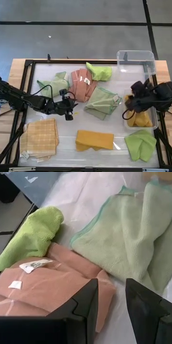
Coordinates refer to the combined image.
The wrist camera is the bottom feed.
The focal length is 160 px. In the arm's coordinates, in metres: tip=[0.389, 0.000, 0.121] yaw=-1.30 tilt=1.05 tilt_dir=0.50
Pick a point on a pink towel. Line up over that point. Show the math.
Pink towel: at (48, 289)
Going straight down, the gripper lands at: (143, 329)
Gap right in the image ~ -0.113 m
Gap up in the image ~ 0.048 m
Image right, in the arm's axes = (cos(yaw), sin(yaw)) = (cos(-1.30), sin(-1.30)) = (0.267, -0.964)
Image up, in the arm's axes = (-sin(yaw), cos(yaw)) = (0.964, 0.267)
Move = gap right * image right + gap up * image up = -0.113 * (0.267, -0.964) + 0.048 * (0.964, 0.267) = (0.016, 0.122) m
Goal = tip + move = (0.389, 0.000) + (0.016, 0.122) = (0.405, 0.122) m
Distance to move = sqrt(0.016**2 + 0.122**2) = 0.123 m
Lined up already (within 0.02 m)? 0.123 >= 0.02, so no
